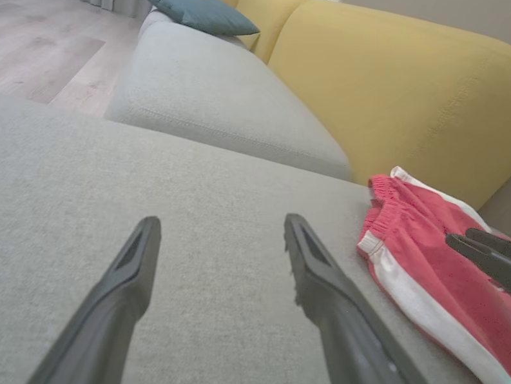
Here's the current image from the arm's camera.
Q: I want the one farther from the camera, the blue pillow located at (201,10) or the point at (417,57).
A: the blue pillow located at (201,10)
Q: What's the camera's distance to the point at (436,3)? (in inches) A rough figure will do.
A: 45 in
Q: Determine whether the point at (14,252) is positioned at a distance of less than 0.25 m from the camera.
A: yes
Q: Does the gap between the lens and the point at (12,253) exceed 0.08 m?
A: yes
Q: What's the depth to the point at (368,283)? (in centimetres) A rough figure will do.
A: 30 cm
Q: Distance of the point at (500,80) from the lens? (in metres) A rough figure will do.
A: 0.63 m
